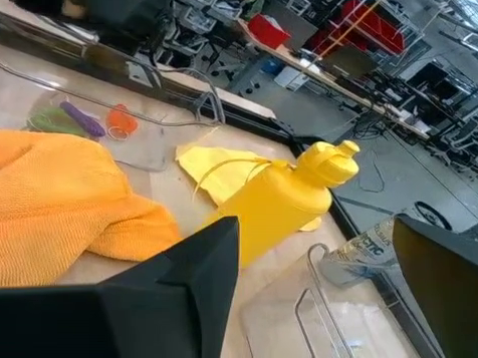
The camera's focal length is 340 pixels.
Would it be wrong to say the orange cloth at column 53, row 208 is in the left half of the picture? Answer in JSON.
Answer:
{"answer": "no"}
For someone behind the camera facing the same way, is the orange cloth at column 53, row 208 on their right-hand side? Answer in JSON.
Answer:
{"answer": "no"}
